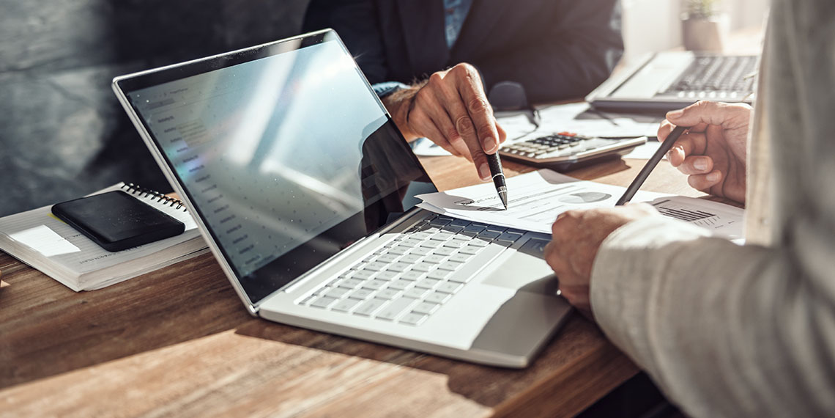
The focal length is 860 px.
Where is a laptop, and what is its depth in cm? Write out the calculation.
Location: (336, 207)
Opposite edges: (132, 73), (537, 351)
Apparent span = √((537 − 132)² + (351 − 73)²) = 491 px
True span ≈ 40.8 cm
Depth = focal length × true span ÷ apparent span = 860 × 40.8 ÷ 491 = 71.5 cm
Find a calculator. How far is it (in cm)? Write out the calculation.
Location: (567, 149)
Opposite edges: (499, 152), (645, 141)
Apparent span = √((645 − 499)² + (152 − 141)²) = 146 px
True span ≈ 17.0 cm
Depth = focal length × true span ÷ apparent span = 860 × 17.0 ÷ 146 = 100.1 cm
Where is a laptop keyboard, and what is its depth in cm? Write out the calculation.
Location: (411, 272)
Opposite edges: (300, 303), (523, 232)
Apparent span = √((523 − 300)² + (303 − 232)²) = 234 px
True span ≈ 18.8 cm
Depth = focal length × true span ÷ apparent span = 860 × 18.8 ÷ 234 = 69.1 cm
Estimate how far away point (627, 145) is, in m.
1.00
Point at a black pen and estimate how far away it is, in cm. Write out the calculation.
Location: (651, 165)
Opposite edges: (618, 206), (682, 126)
Apparent span = √((682 − 618)² + (206 − 126)²) = 102 px
True span ≈ 10.2 cm
Depth = focal length × true span ÷ apparent span = 860 × 10.2 ÷ 102 = 86.0 cm
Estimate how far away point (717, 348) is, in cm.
54.0
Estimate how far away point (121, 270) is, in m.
0.77
